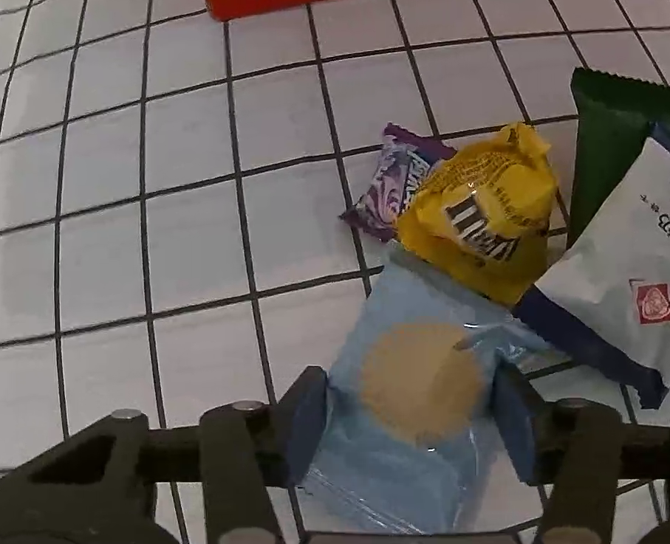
**Question:** So how far away from us is the spot at pixel [67, 175] in this picture? (in m)
**Answer:** Looks like 0.207 m.

**Question:** Ranking the spot at pixel [502, 294] and the spot at pixel [206, 179] by distance from the camera, which comes out farther?
**Answer:** The spot at pixel [206, 179] sits farther back.

**Question:** What depth does the camera see the spot at pixel [55, 31] at? (in m)
**Answer:** It's roughly 0.238 m from the lens.

**Question:** Estimate depth: the spot at pixel [521, 134]. (in m)
**Answer:** 0.167 m or so.

**Question:** What's the depth of the spot at pixel [431, 215] in this frame? (in m)
**Answer:** It's 0.161 m away.

**Question:** The spot at pixel [490, 447]: less than 0.068 m from camera?
**Answer:** no

